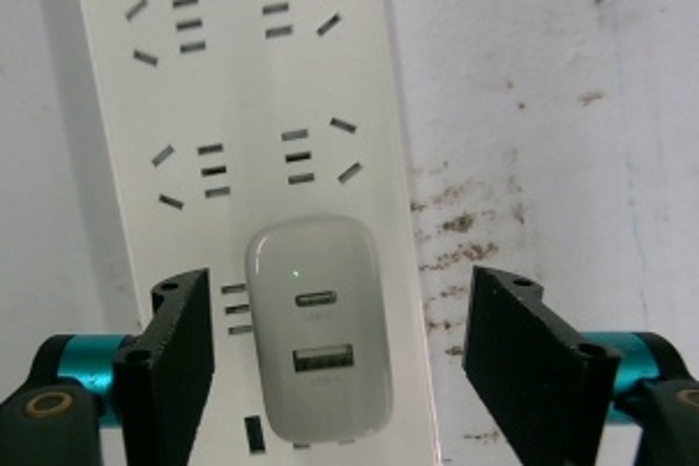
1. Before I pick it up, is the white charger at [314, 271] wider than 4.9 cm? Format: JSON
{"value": false}
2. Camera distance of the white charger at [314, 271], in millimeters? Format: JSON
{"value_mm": 145}
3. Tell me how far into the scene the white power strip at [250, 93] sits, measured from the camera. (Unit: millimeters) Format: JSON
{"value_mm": 146}
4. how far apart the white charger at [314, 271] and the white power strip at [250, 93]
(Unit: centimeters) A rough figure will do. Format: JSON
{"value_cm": 5}
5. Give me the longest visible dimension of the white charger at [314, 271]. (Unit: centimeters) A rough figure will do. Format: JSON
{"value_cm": 7}
